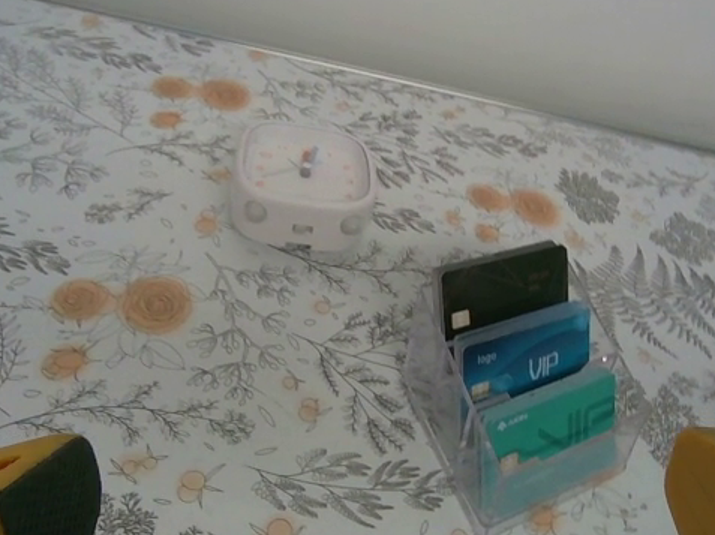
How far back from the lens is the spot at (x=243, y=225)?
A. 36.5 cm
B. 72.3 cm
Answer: A
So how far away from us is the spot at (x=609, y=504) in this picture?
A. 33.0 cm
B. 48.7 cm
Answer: A
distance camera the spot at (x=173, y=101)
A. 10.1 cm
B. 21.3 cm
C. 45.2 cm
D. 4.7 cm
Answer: C
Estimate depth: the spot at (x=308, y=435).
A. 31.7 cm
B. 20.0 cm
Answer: A
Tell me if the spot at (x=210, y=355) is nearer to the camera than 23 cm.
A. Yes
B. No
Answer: B
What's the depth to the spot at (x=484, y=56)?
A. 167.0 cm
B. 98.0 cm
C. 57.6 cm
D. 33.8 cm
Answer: C
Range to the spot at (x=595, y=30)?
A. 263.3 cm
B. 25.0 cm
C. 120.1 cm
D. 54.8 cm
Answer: D
